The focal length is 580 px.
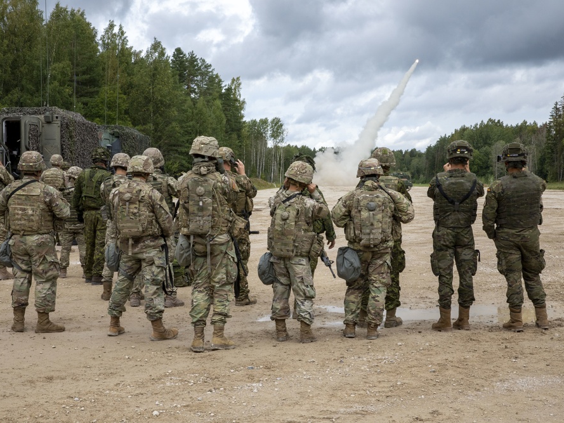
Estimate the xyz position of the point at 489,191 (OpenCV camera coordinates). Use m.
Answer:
(2.57, -0.24, 7.24)

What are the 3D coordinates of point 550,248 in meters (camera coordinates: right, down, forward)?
(6.13, 0.84, 13.33)

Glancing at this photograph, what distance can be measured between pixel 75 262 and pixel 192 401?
8392 millimetres

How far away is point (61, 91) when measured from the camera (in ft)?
117

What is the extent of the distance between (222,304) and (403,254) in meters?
2.44

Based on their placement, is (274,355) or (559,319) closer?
(274,355)

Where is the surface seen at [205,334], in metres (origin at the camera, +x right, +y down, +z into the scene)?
(-0.92, 1.47, 6.98)

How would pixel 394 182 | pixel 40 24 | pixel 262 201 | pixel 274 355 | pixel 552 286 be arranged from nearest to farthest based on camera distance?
pixel 274 355 → pixel 394 182 → pixel 552 286 → pixel 262 201 → pixel 40 24

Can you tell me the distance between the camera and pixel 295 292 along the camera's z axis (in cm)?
649

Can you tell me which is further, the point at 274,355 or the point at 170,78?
the point at 170,78

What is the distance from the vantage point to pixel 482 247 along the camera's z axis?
13.9m

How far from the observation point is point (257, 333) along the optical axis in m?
7.08

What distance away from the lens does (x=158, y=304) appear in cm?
659

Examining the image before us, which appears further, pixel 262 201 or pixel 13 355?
pixel 262 201

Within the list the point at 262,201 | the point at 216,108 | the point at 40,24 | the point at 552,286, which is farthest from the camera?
the point at 216,108

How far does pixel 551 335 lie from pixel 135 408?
4.75 m

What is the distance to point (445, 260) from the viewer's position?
709 cm

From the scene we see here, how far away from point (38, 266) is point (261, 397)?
11.6 ft

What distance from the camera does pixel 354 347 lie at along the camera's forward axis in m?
6.33

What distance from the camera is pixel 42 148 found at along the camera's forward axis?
15.2 meters

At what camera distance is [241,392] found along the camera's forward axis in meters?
5.04

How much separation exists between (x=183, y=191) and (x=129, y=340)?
6.19 feet

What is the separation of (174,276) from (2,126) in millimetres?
8417
